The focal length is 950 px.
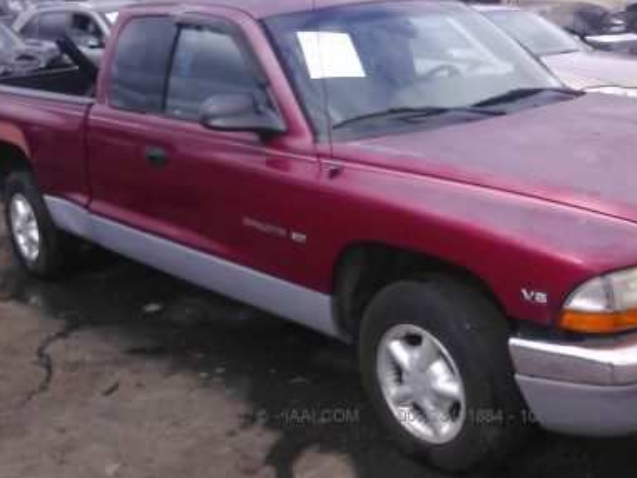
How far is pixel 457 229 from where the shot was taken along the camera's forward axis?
3261 millimetres

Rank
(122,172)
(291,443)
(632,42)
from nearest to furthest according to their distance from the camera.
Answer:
(291,443), (122,172), (632,42)

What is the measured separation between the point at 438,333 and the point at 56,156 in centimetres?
314

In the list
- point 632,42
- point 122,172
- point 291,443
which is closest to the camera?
point 291,443

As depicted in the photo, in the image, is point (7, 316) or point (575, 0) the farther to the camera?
point (575, 0)

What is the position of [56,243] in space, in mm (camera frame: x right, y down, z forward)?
(-1653, 24, 6129)

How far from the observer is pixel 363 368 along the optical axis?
383 centimetres

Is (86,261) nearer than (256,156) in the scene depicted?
No

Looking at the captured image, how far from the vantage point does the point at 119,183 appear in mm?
5129

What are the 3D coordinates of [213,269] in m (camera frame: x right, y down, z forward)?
(-0.50, 0.15, 4.56)

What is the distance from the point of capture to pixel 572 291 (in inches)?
117

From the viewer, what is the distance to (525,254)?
307 cm

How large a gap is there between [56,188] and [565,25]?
24.5 ft

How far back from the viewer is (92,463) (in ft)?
13.2

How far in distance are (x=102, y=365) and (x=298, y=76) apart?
1937 mm

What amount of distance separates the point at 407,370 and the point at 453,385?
0.74 ft

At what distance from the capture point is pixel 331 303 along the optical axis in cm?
396

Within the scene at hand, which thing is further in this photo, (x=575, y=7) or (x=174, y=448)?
(x=575, y=7)

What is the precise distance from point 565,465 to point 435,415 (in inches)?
23.0

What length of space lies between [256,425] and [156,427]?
1.48 ft

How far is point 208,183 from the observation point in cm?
441

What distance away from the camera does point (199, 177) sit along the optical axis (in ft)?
14.6

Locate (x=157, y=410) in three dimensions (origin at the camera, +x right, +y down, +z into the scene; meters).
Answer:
(-0.74, 0.79, 4.46)
